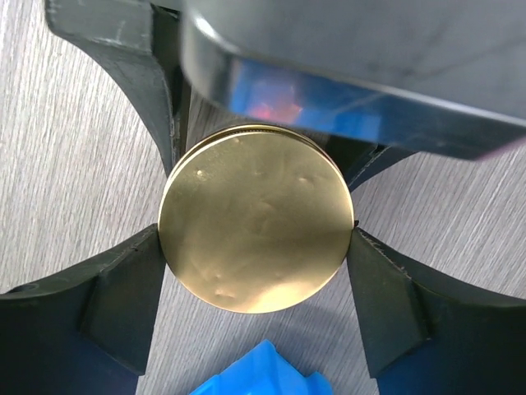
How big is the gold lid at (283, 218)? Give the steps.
Actual size ≈ 8.0 cm
Endpoints: (159, 218), (352, 218)
Size in pixels = 352 − 159 = 193 px
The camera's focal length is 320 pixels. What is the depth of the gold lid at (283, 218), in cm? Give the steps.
Distance from the camera = focal length × actual size ÷ size in pixels = 320 × 8.0 ÷ 193 = 13.3 cm
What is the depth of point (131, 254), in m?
0.106
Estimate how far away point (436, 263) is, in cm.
21.6
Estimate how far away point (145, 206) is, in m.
0.197
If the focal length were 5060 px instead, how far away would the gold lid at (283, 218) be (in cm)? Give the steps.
Distance from the camera = focal length × actual size ÷ size in pixels = 5060 × 8.0 ÷ 193 = 209.7 cm
